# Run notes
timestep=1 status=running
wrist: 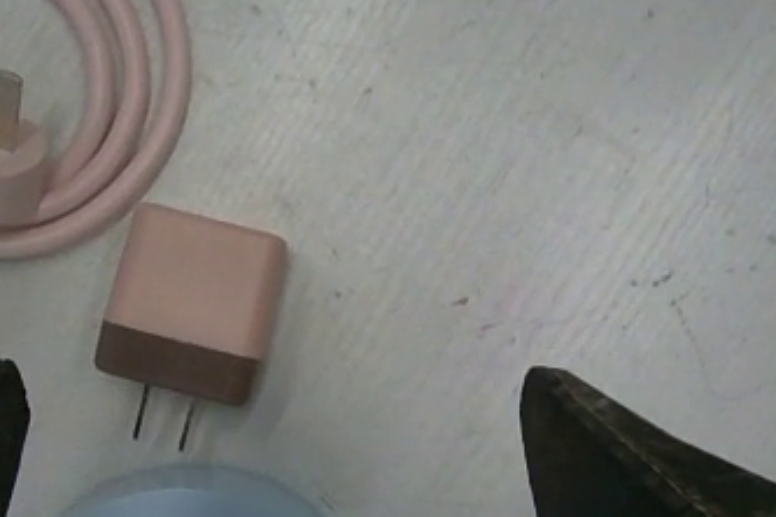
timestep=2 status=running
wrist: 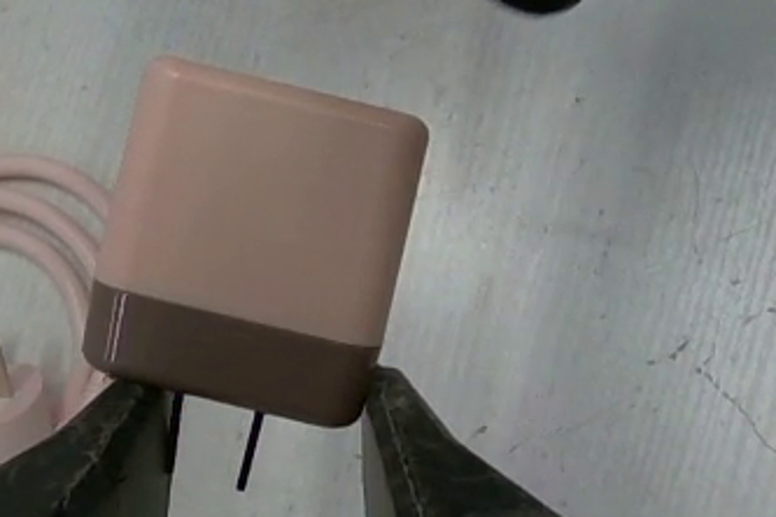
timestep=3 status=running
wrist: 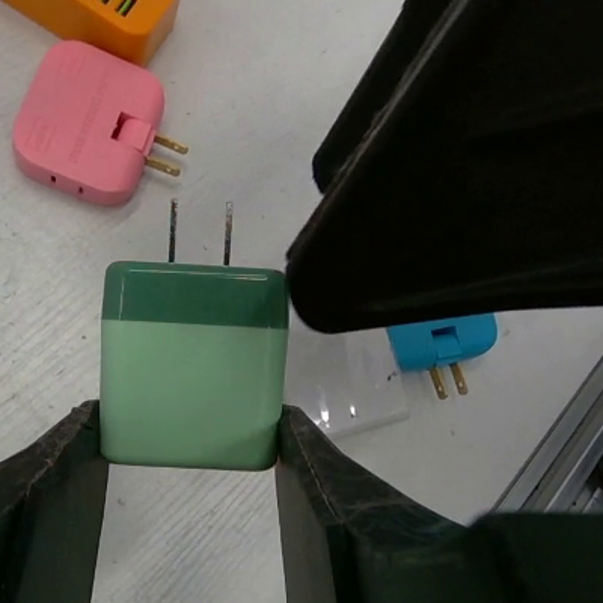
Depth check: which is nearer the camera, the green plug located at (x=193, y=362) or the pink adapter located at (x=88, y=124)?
the green plug
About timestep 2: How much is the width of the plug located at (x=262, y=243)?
3.9 cm
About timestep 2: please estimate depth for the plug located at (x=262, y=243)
12.2 cm
